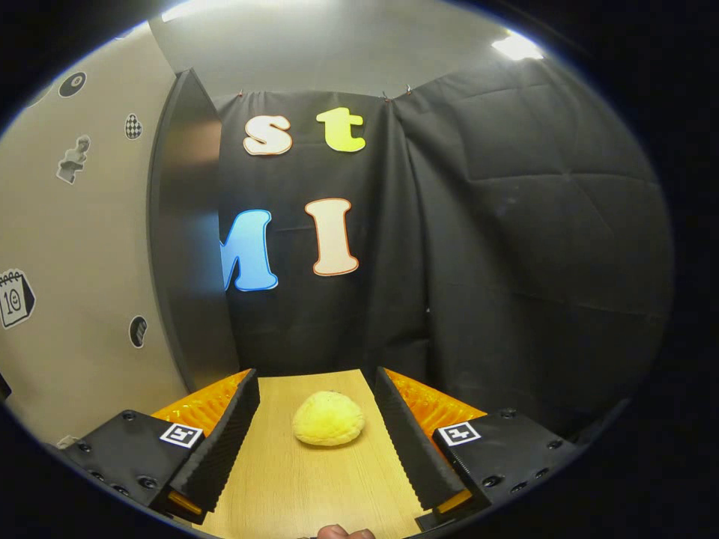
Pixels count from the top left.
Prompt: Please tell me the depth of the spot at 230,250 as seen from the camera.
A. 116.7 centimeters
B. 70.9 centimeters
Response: B.

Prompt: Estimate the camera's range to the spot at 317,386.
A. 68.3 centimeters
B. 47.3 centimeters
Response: A.

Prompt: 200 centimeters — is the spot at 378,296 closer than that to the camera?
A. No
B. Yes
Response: B.

